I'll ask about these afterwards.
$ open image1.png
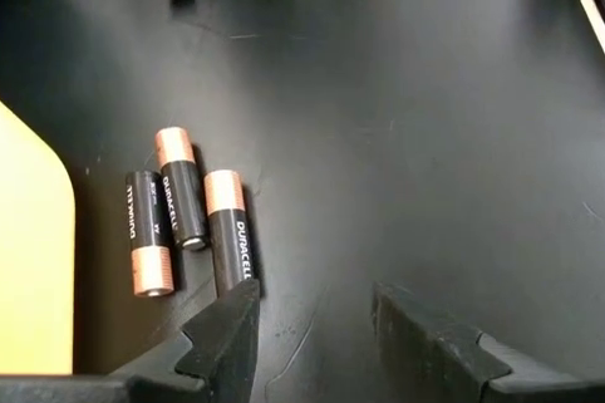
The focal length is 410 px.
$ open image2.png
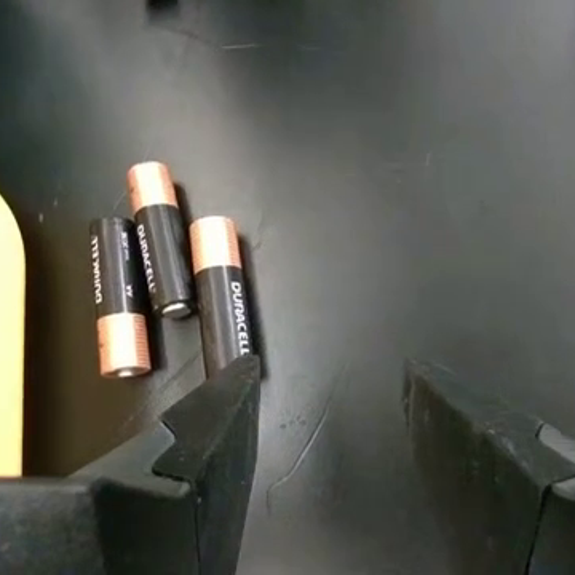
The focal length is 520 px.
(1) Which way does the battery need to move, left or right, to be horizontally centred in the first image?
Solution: right
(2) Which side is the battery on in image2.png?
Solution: left
